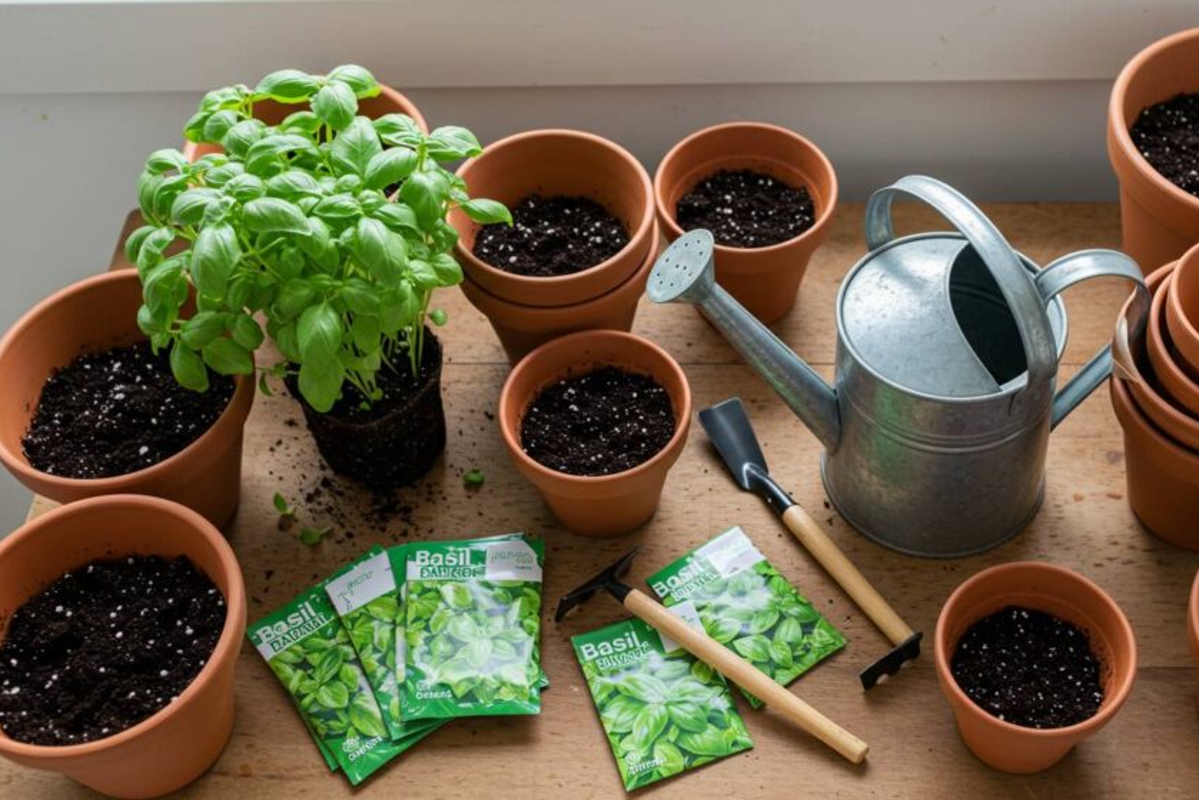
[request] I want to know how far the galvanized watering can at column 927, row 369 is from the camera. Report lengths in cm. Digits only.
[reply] 125.1
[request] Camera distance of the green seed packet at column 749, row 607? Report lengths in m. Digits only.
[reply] 1.321
